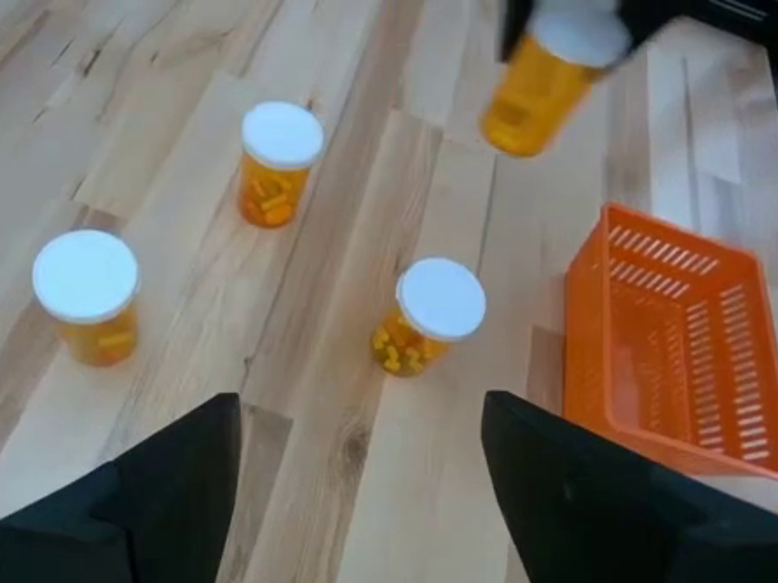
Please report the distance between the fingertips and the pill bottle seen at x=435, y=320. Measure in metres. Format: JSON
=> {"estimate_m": 0.176}
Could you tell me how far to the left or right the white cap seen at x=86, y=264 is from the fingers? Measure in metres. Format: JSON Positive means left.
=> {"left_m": 0.114}
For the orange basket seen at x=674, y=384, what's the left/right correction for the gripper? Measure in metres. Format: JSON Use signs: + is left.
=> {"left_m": -0.227}
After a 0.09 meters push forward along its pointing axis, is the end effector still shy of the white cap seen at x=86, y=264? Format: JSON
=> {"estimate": true}
